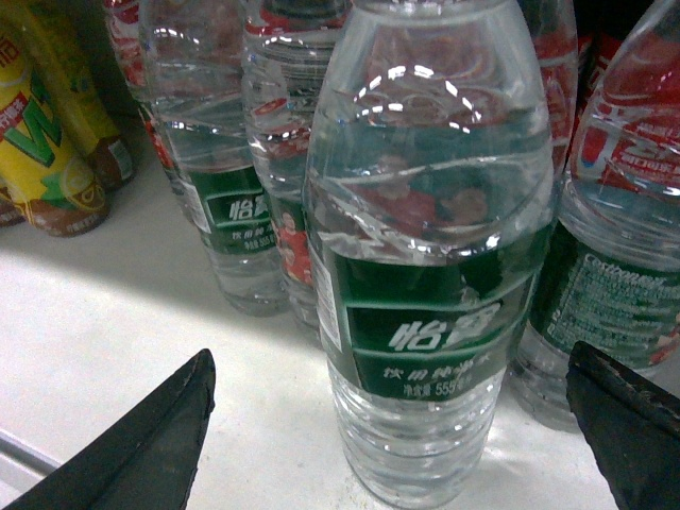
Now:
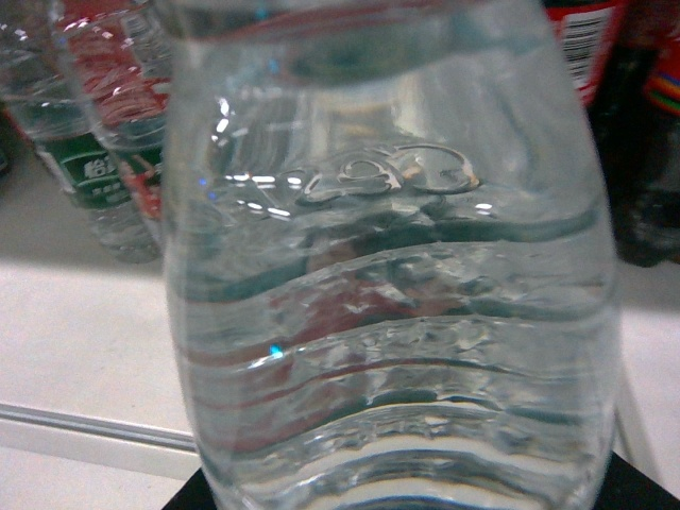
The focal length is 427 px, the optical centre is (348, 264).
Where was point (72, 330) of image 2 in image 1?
hidden
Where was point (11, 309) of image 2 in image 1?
[113, 346]
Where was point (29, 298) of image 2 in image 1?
[133, 335]
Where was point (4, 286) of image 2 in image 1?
[110, 315]
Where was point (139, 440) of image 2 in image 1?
out of view
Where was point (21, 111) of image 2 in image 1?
[176, 133]
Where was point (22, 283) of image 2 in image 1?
[129, 314]
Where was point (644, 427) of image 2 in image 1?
out of view
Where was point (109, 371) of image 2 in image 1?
[214, 462]
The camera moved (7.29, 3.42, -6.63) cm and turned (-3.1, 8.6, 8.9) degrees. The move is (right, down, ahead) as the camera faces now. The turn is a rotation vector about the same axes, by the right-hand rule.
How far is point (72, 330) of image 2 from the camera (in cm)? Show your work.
Same point in image 1: hidden, so can't triangulate
Depth ≈ 31.7 cm
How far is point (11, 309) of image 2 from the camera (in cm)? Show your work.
Same point in image 1: (113, 346)
Lens distortion: small
With the camera's turn undone = (113, 346) rotated by (3.1, -8.6, -8.9) degrees = (41, 373)
Parallax in y = 373 - 309 = 64 px
Pixels from centre = 373 - 264 = 109 px
Depth = (focal length × move down - pixels from centre × move ahead) / parallax = (427 × 3.42 - 109 × (-6.63)) / 64 = (1460.34 - (-722.67)) / 64 = 2183.01 / 64 = 34.1 cm
